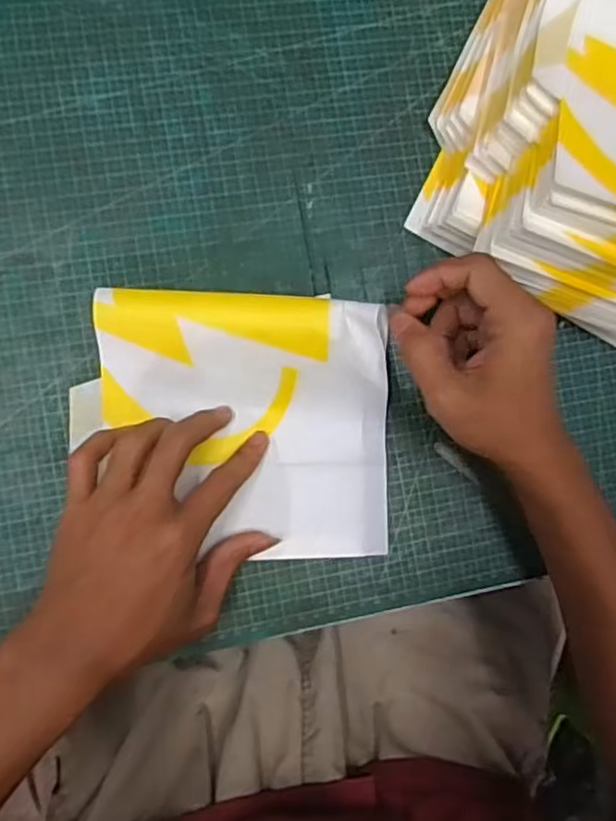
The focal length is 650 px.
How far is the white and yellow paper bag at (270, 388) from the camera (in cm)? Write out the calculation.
Edge pixels: (71, 418), (387, 418)
Real size: about 18.8 cm
Size in pixels = 387 - 71 = 316 px
Distance from the camera = focal length * real size / size in pixels = 650 * 18.8 / 316 = 38.7 cm
